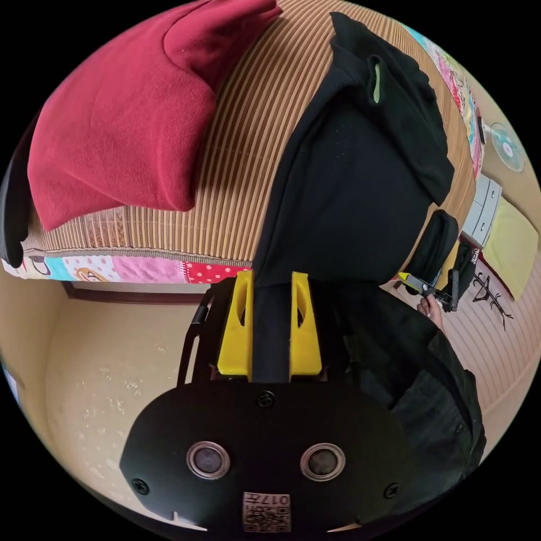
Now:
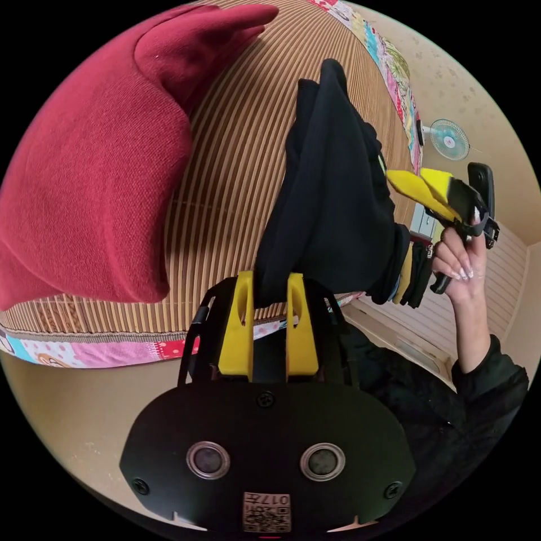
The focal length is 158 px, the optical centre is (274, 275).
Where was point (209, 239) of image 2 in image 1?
[238, 179]
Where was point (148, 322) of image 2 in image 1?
[180, 241]
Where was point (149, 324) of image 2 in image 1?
[180, 244]
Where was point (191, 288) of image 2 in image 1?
[219, 219]
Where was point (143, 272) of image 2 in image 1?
[176, 183]
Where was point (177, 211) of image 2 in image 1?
[213, 155]
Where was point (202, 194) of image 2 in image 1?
[234, 142]
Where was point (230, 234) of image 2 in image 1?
[256, 176]
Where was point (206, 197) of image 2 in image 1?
[237, 145]
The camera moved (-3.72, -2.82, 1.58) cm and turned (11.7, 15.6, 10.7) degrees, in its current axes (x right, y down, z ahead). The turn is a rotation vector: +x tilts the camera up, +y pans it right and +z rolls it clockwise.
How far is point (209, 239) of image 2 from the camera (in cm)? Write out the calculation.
In image 1: (238, 179)
Lens distortion: too large to triangulate
Estimated depth ~ 13.1 cm
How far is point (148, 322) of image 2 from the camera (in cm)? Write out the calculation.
In image 1: (180, 241)
Lens distortion: too large to triangulate
Estimated depth ~ 12.3 cm
